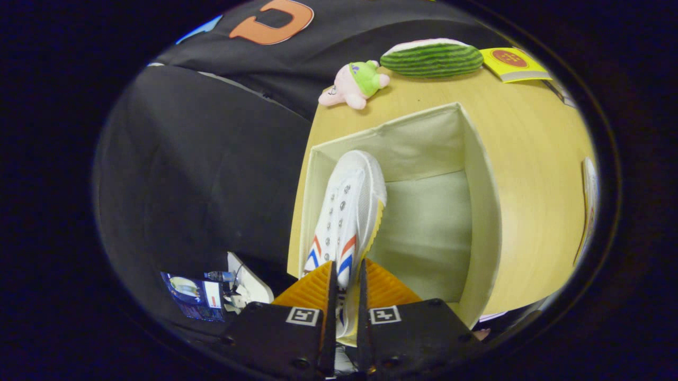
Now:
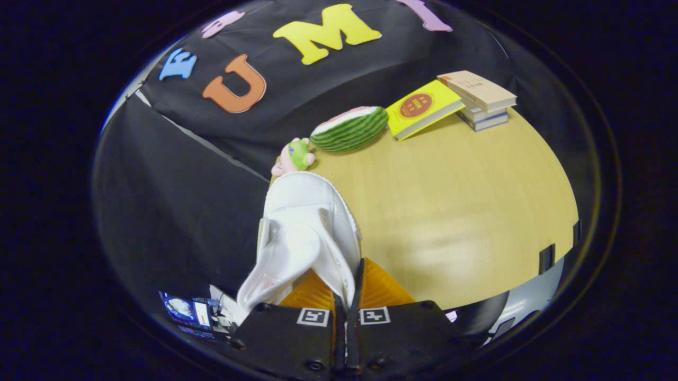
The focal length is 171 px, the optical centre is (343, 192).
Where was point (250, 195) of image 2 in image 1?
[285, 139]
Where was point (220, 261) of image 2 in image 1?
[242, 222]
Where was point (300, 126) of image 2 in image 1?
[357, 57]
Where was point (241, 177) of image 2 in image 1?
[275, 118]
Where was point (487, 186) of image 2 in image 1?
out of view
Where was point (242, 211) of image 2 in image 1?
[274, 159]
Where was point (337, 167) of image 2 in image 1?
[423, 94]
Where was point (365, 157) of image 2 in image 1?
[460, 89]
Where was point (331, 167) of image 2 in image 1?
[413, 94]
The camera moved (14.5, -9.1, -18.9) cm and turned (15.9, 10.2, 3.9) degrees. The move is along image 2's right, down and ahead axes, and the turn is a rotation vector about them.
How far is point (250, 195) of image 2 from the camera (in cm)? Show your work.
In image 1: (285, 139)
Lens distortion: too large to triangulate
Estimated depth ≈ 101.8 cm
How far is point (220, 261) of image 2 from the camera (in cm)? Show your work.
In image 1: (242, 222)
Lens distortion: too large to triangulate
Estimated depth ≈ 78.1 cm
